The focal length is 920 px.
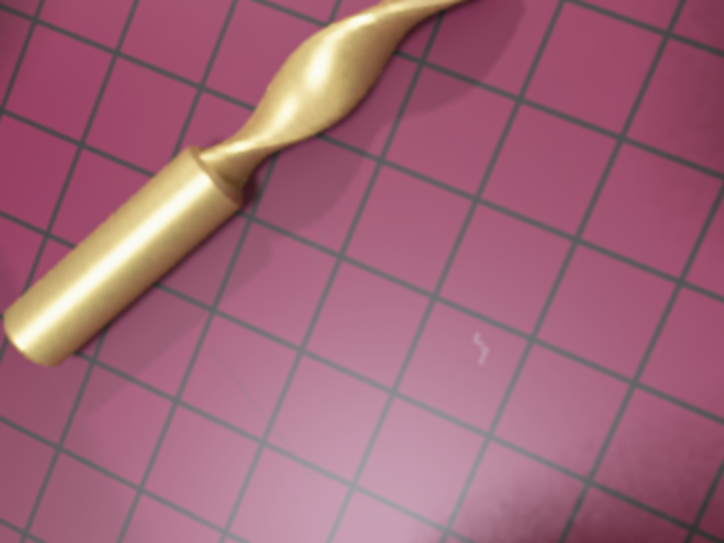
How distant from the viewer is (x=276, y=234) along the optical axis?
0.390 feet

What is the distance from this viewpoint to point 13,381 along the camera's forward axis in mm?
126

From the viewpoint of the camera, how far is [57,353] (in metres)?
0.117

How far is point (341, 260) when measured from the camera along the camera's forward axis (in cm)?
11.7

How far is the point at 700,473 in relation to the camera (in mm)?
106

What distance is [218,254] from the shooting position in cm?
12.0

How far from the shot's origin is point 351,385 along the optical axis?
4.55 inches

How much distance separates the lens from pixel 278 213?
4.68 inches

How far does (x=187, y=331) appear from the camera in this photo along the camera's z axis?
12.1 cm

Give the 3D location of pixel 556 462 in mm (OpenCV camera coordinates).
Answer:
(23, 23, 110)
